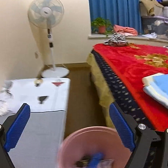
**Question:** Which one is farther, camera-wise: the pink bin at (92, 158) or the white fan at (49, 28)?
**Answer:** The white fan

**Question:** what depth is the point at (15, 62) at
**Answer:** Roughly 82.0 centimetres

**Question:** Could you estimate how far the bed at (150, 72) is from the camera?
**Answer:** Roughly 45.7 centimetres

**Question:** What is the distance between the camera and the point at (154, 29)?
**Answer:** Roughly 171.0 centimetres

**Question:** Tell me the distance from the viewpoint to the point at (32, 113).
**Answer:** Roughly 44.3 centimetres

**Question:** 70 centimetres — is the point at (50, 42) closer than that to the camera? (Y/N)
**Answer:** N

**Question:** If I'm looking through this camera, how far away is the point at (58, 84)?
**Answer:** Roughly 65.2 centimetres

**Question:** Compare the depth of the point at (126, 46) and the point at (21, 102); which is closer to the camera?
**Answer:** The point at (21, 102)

